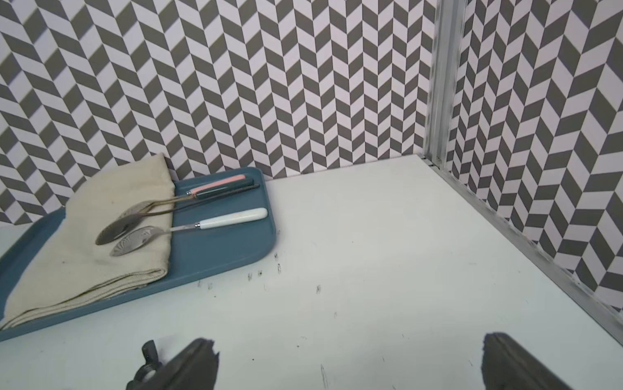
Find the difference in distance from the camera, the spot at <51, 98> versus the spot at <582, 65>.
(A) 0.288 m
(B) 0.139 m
(B) 0.139 m
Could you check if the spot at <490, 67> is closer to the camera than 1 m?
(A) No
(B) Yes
(B) Yes
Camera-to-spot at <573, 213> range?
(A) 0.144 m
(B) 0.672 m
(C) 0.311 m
(C) 0.311 m
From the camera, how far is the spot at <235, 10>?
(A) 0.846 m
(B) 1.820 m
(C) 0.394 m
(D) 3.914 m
(C) 0.394 m
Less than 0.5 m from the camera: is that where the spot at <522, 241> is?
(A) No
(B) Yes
(B) Yes
